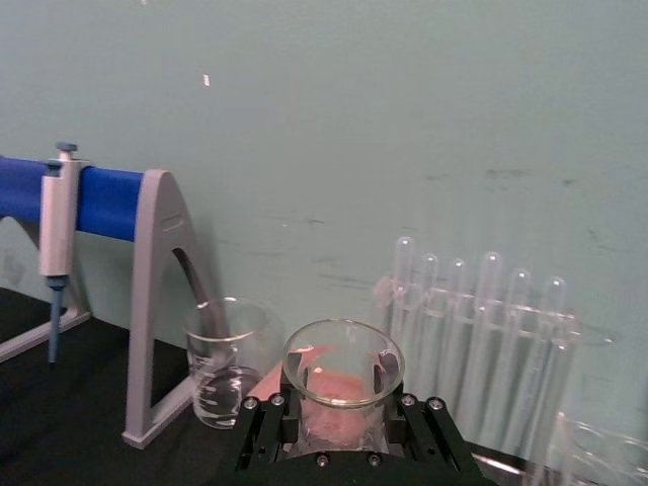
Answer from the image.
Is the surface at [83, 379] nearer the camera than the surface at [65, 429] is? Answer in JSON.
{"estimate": false}
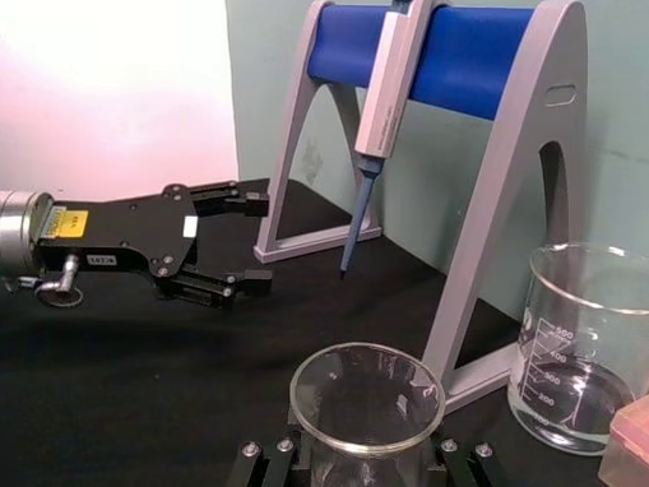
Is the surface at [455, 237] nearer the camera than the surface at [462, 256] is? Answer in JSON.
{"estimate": false}
